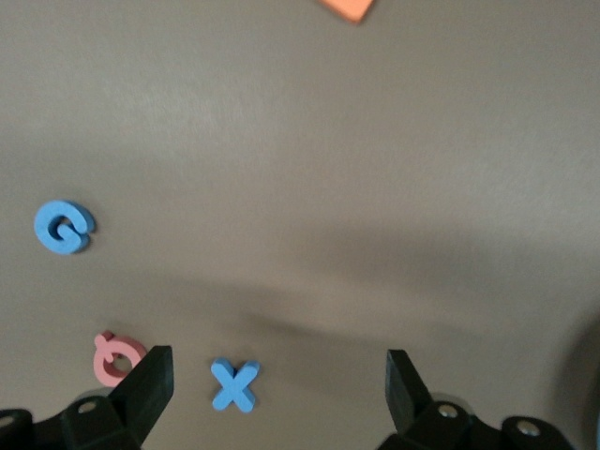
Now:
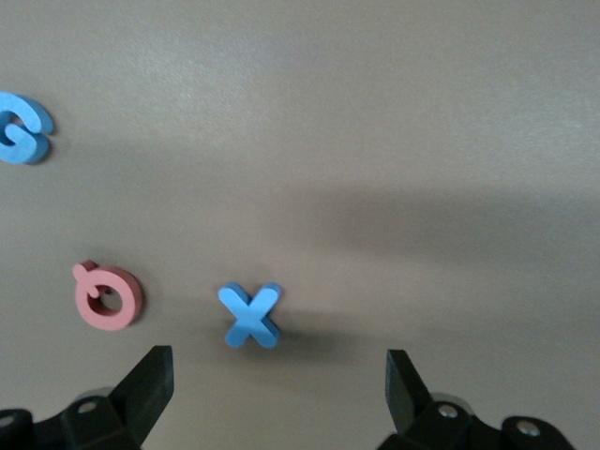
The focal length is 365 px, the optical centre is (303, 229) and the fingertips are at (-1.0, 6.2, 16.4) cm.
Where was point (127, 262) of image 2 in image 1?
[138, 332]
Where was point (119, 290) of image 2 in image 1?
[130, 357]
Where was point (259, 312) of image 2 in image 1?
[241, 384]
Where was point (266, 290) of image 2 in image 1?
[248, 366]
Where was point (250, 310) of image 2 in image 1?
[234, 382]
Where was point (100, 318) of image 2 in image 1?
[112, 379]
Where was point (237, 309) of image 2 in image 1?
[224, 381]
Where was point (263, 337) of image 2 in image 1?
[243, 403]
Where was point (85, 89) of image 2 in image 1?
[120, 195]
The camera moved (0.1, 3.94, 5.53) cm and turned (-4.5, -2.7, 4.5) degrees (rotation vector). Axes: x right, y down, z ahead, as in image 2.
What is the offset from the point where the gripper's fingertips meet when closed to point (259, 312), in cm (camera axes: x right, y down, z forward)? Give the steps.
Same point in image 1: (241, 384)
Lens distortion: small
Corrected for the turn = (241, 384) rotated by (4.5, 2.7, -4.5) degrees = (271, 354)
Disparity in y = 354 - 312 = 42 px
Pixels from centre = 354 - 229 = 125 px
Depth = (focal length · move down - pixels from centre · move ahead) / disparity = (365 · 3.94 - 125 · 5.53) / 42 = (1438.1 - 691.25) / 42 = 746.85 / 42 = 17.8 cm
Right of the camera = (x - centre x) · depth / focal length = (259 - 303) · 17.8 / 365 = -2.1 cm
Down from the camera = (y - centre y) · depth / focal length = (312 - 229) · 17.8 / 365 = 4.0 cm
From the fingertips = (right, down, depth) - fingertips = (-2.1, 4.0, 17.8) - (-1.0, 6.2, 16.4) = (-1.1, -2.2, 1.4) cm
Would closing now pinch that exact spot? no
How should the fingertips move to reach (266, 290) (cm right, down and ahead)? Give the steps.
Same point in image 1: (248, 366)
Lens distortion: small
Corrected for the turn = (248, 366) rotated by (4.5, 2.7, -4.5) degrees = (276, 337)
Disparity in y = 337 - 290 = 47 px
Pixels from centre = 337 - 229 = 108 px
Depth = (focal length · move down - pixels from centre · move ahead) / disparity = (365 · 3.94 - 108 · 5.53) / 47 = (1438.1 - 597.24) / 47 = 840.86 / 47 = 17.9 cm
Right of the camera = (x - centre x) · depth / focal length = (266 - 303) · 17.9 / 365 = -1.8 cm
Down from the camera = (y - centre y) · depth / focal length = (290 - 229) · 17.9 / 365 = 3.0 cm
From the fingertips = (right, down, depth) - fingertips = (-1.8, 3.0, 17.9) - (-1.0, 6.2, 16.4) = (-0.8, -3.2, 1.5) cm
Would closing now pinch that exact spot? no
